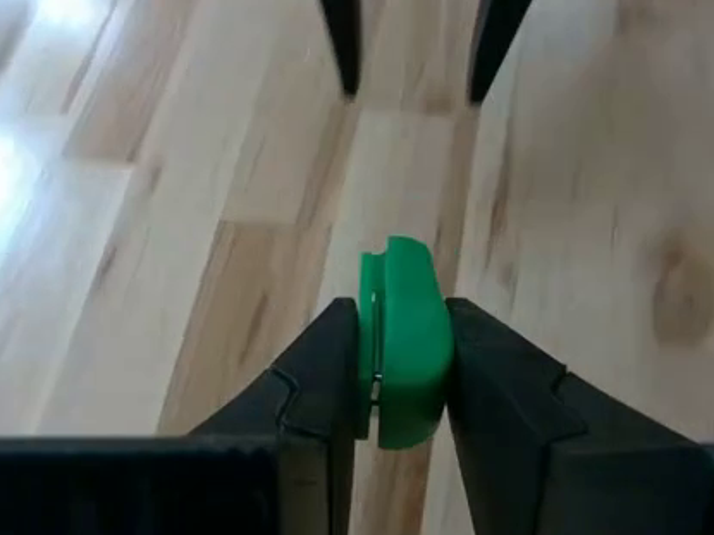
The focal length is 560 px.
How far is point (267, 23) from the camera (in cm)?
24.0
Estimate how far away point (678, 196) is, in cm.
17.3
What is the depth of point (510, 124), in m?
0.196
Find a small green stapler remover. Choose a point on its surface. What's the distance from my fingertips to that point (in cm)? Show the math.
Where the fingertips would meet: at (398, 337), depth ≈ 11.0 cm
Small green stapler remover: at (403, 329), depth ≈ 9.1 cm
Forward = object depth - fingertip depth = 9.1 - 11.0 = -1.9 cm
Right of the fingertips ≈ -0.1 cm
Down from the fingertips ≈ -0.4 cm
Distance = √(forward² + right² + down²) = √((-1.9)² + (-0.1)² + (-0.4)²) = 1.9 cm
